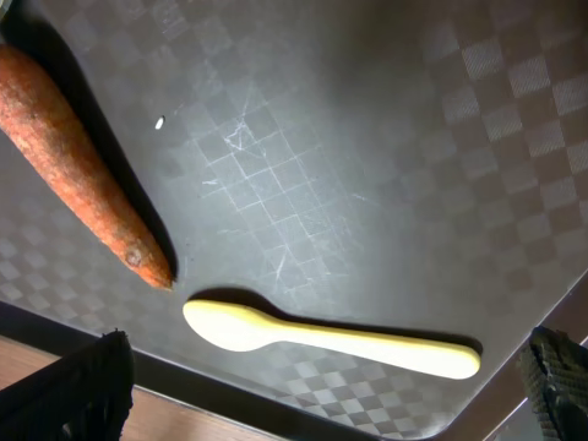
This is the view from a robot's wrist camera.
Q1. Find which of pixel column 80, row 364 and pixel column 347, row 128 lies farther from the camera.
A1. Pixel column 347, row 128

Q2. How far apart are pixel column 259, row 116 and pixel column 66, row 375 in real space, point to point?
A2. 4.6 inches

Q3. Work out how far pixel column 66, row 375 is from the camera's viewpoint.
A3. 3.0 inches

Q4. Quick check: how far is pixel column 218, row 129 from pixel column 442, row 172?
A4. 3.8 inches

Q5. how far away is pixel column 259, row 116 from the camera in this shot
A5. 6.5 inches

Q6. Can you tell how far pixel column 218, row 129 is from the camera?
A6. 6.7 inches

